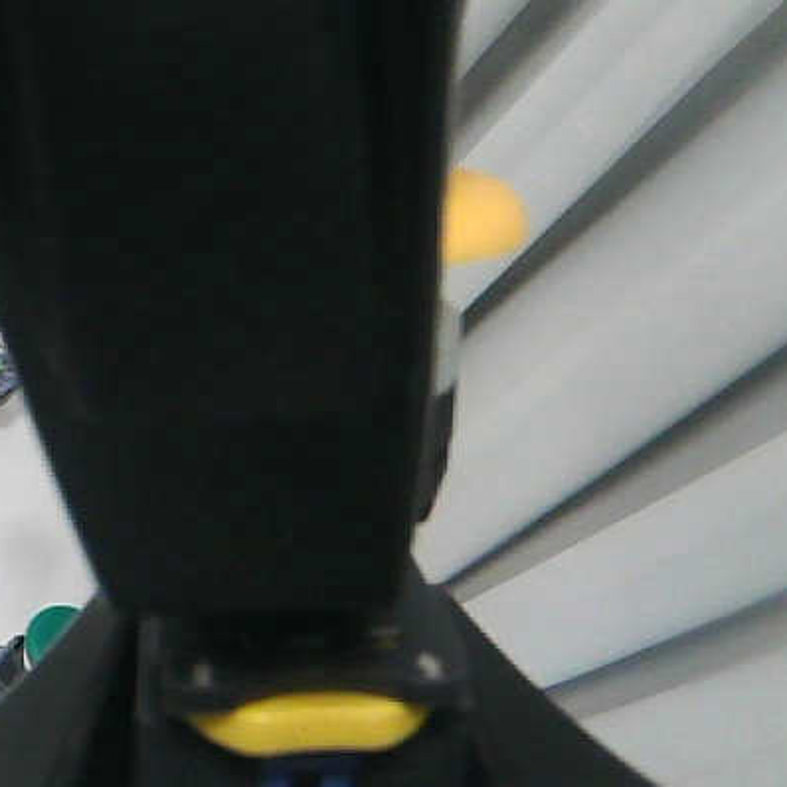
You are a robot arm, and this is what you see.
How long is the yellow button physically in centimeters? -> approximately 2.0 cm
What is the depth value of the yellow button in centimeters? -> approximately 8.5 cm
